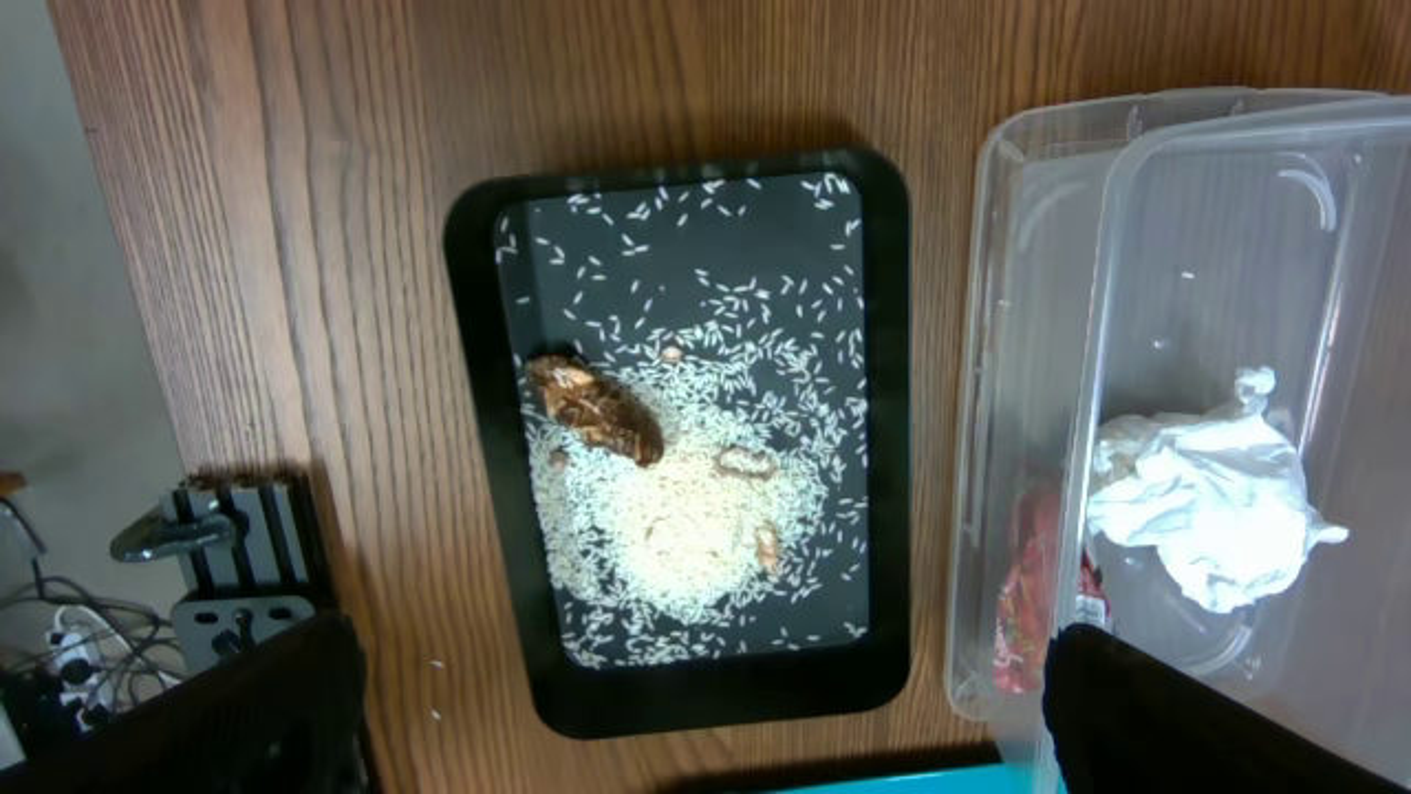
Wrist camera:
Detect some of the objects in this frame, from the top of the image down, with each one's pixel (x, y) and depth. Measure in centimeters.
1. black tray: [684, 208], 31.9 cm
2. clear plastic container: [1132, 254], 32.9 cm
3. brown dried food piece: [602, 413], 33.5 cm
4. brown dried food piece: [739, 462], 35.6 cm
5. crumpled white tissue: [1220, 497], 30.9 cm
6. brown dried food piece: [768, 534], 36.9 cm
7. red plastic packet: [1026, 598], 34.8 cm

